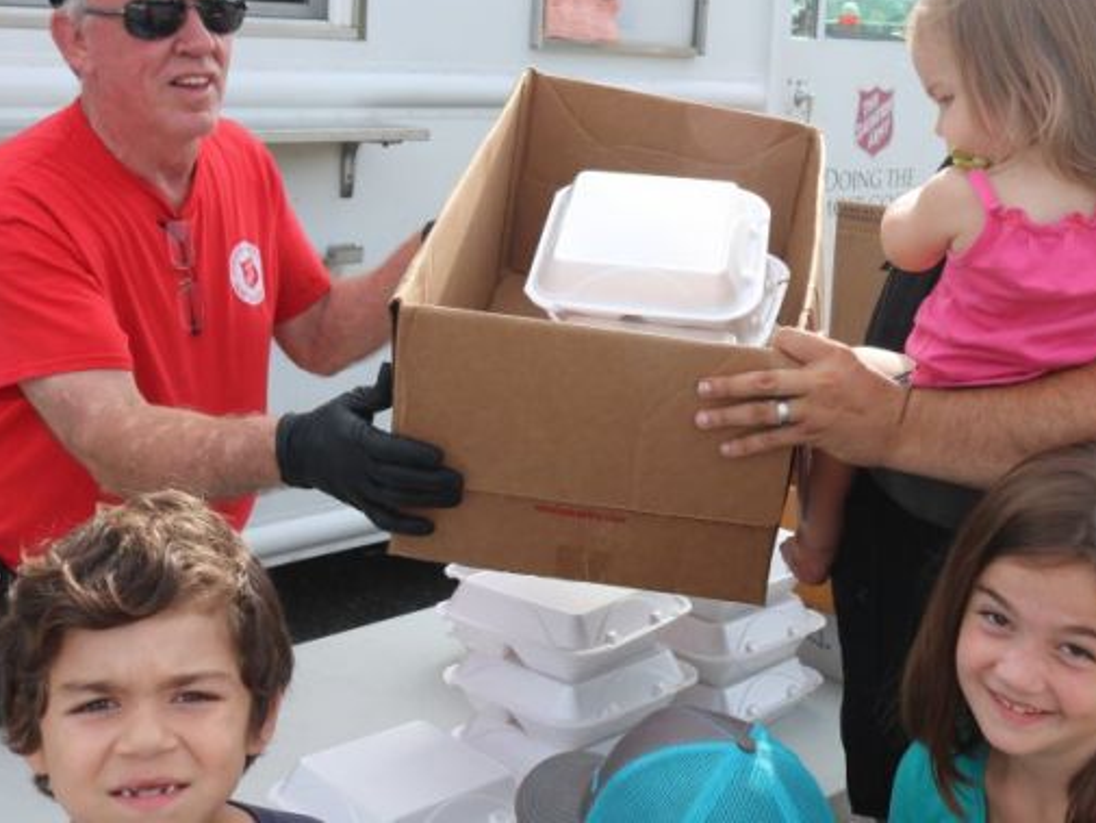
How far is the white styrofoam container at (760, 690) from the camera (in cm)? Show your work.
Edges: (685, 702), (814, 668)
Physical size ≈ 20.3 cm
Apparent size = √((814 − 685)² + (702 − 668)²) = 133 px
Focal length ≈ 1560 px
Distance = focal length × physical size / apparent size = 1560 × 20.3 / 133 = 238.1 cm
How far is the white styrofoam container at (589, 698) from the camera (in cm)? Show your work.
Edges: (446, 682), (696, 677)
Physical size ≈ 34.6 cm
Apparent size = √((696 − 446)² + (682 − 677)²) = 250 px
Distance = focal length × physical size / apparent size = 1560 × 34.6 / 250 = 215.9 cm
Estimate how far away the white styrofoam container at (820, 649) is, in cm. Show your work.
Edges: (828, 615), (830, 682)
Physical size ≈ 11.2 cm
Apparent size = √((830 − 828)² + (682 − 615)²) = 67 px
Distance = focal length × physical size / apparent size = 1560 × 11.2 / 67 = 260.8 cm
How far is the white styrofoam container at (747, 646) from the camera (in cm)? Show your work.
Edges: (671, 634), (824, 625)
Physical size ≈ 23.3 cm
Apparent size = √((824 − 671)² + (634 − 625)²) = 153 px
Distance = focal length × physical size / apparent size = 1560 × 23.3 / 153 = 237.6 cm
